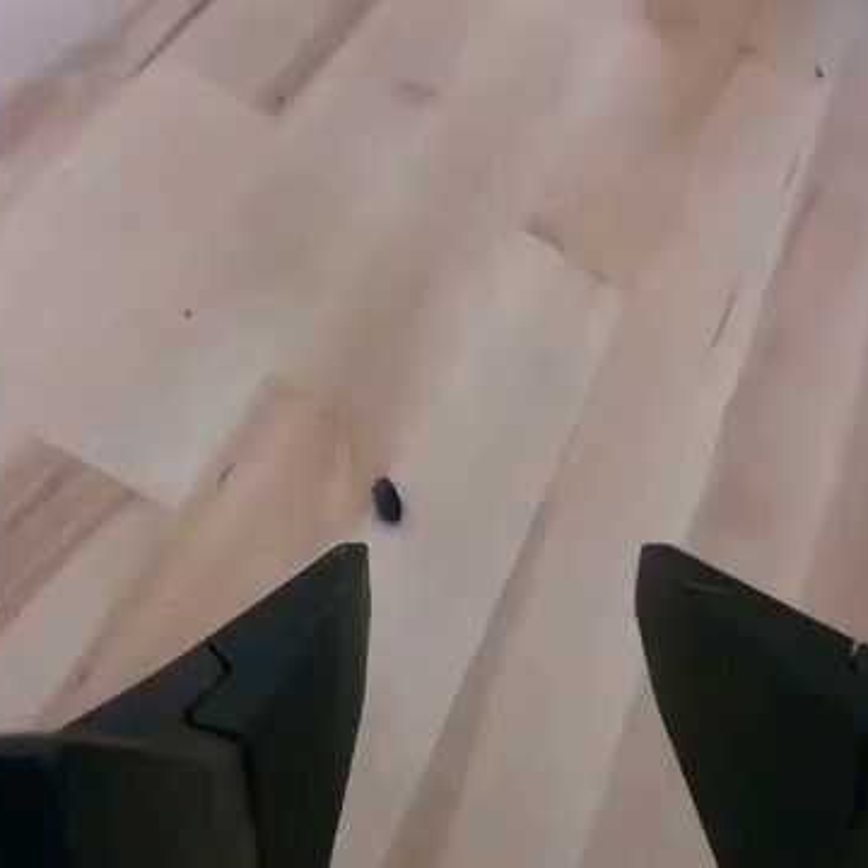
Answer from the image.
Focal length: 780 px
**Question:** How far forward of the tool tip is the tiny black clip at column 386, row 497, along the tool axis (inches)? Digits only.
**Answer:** 4.1

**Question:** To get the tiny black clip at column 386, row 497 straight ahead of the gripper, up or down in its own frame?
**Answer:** down

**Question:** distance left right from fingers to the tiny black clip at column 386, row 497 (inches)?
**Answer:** 1.0 to the left

